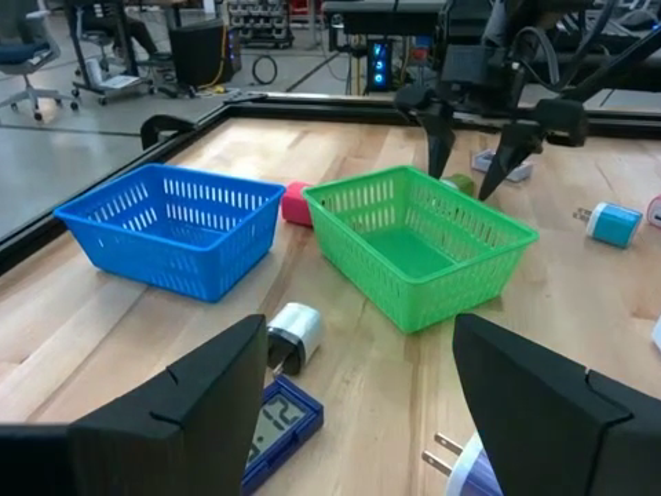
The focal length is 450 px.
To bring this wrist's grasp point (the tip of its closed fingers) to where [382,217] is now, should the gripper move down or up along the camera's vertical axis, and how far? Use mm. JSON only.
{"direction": "up", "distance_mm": 48}

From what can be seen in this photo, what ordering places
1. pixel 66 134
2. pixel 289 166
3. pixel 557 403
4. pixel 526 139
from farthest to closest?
pixel 66 134 → pixel 289 166 → pixel 526 139 → pixel 557 403

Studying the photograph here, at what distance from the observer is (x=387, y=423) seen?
24.1cm

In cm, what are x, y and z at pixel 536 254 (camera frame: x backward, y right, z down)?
(-38.4, 17.6, 0.5)

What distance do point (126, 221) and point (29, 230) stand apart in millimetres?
89

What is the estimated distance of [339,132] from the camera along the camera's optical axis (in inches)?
26.42

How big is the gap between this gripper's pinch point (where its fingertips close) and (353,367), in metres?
0.176

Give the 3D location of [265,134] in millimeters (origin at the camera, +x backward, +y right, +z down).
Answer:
(-670, -99, -171)

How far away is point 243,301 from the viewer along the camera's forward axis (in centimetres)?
33.4

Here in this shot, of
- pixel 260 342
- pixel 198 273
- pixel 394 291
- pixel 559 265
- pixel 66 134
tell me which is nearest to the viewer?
pixel 260 342

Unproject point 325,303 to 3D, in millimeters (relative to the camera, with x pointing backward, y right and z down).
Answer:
(-330, -4, 41)

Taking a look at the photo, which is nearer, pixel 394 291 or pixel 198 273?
pixel 394 291

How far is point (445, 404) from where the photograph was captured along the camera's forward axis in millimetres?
252

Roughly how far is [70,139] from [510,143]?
11.850 feet

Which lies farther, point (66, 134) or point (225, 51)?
point (225, 51)

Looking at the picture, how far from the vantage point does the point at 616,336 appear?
11.67 inches

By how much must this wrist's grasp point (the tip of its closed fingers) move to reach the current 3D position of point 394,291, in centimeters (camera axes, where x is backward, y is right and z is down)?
(-17.6, 3.2, 0.8)

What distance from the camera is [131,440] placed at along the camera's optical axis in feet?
0.147

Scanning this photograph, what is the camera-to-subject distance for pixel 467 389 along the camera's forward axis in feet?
0.322

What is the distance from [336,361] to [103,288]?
0.199 meters

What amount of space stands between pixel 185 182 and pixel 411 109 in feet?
0.807

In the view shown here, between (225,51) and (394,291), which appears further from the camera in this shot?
(225,51)

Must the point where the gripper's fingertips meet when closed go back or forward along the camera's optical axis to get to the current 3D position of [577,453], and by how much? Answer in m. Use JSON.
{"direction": "back", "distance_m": 0.046}

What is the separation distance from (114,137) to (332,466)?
3621 mm

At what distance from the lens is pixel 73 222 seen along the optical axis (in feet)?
1.087

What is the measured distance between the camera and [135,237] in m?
0.313

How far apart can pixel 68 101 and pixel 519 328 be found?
463.0 centimetres
